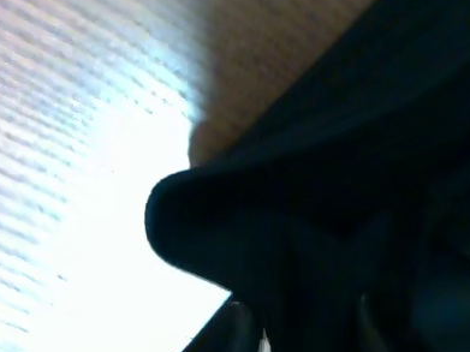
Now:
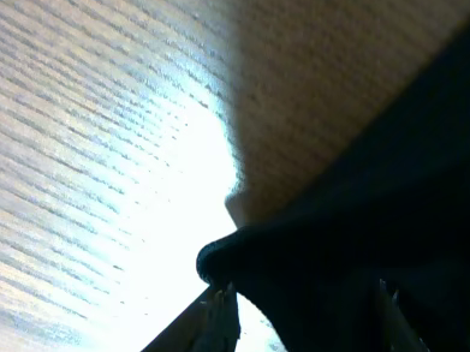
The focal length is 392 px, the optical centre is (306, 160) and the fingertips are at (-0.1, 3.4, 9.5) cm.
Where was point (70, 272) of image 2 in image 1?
[9, 284]
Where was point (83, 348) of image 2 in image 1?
out of view
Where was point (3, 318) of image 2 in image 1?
out of view
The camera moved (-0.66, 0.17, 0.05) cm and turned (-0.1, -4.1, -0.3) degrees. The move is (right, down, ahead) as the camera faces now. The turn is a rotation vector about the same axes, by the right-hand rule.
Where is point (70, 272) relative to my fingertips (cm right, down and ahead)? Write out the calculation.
In image 1: (9, 284)
Lens distortion: small
Without the rotation = (9, 284) rotated by (0.1, 4.1, 0.3) degrees = (50, 276)
Disparity in x = 50 - 70 = -20 px
Pixels from centre = 50 - 306 = -256 px
Depth = (focal length × move right - pixels from centre × move ahead) / disparity = (392 × (-0.66) - (-256) × 0.05) / (-20) = (-258.72 - (-12.8)) / (-20) = -245.92 / (-20) = 12.3 cm
Right of the camera = (x - centre x) × depth / focal length = (70 - 306) × 12.3 / 392 = -7.4 cm
Down from the camera = (y - centre y) × depth / focal length = (272 - 160) × 12.3 / 392 = 3.5 cm
From the fingertips = (right, down, depth) - fingertips = (-7.4, 3.5, 12.3) - (-0.1, 3.4, 9.5) = (-7.3, 0.1, 2.8) cm
Is that point where the fingertips would close? no
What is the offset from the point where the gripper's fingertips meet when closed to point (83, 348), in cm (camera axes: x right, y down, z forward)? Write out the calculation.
In image 1: out of view, so can't triangulate
Depth ≈ 13.8 cm
Right of the camera = (x - centre x) × depth / focal length = (83 - 306) × 13.8 / 392 = -7.9 cm
Down from the camera = (y - centre y) × depth / focal length = (348 - 160) × 13.8 / 392 = 6.6 cm
From the fingertips = (right, down, depth) - fingertips = (-7.9, 6.6, 13.8) - (-0.1, 3.4, 9.5) = (-7.8, 3.2, 4.3) cm
Is that point where the fingertips would close? no
